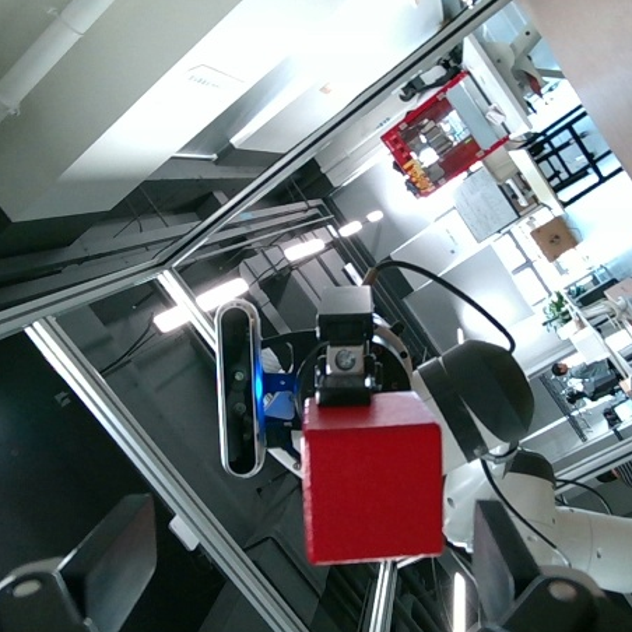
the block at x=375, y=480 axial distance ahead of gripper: 10 mm.
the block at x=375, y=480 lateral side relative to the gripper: Right.
